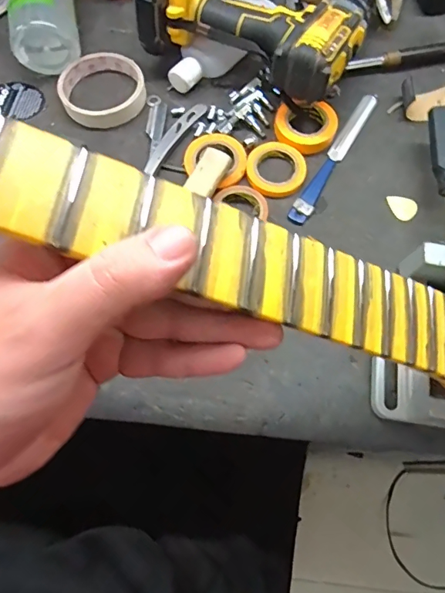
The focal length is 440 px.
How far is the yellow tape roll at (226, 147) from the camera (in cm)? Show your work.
Edge pixels: (182, 160), (247, 160)
Physical size ≈ 6.2 cm
Size in pixels = 247 - 182 = 65 px
Distance from the camera = focal length * physical size / size in pixels = 440 * 6.2 / 65 = 42.0 cm
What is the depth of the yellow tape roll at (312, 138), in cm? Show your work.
Edge pixels: (273, 127), (338, 127)
Physical size ≈ 6.5 cm
Size in pixels = 338 - 273 = 65 px
Distance from the camera = focal length * physical size / size in pixels = 440 * 6.5 / 65 = 44.0 cm
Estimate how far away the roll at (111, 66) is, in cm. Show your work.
Edge pixels: (56, 91), (146, 91)
Physical size ≈ 9.2 cm
Size in pixels = 146 - 56 = 90 px
Distance from the camera = focal length * physical size / size in pixels = 440 * 9.2 / 90 = 45.0 cm
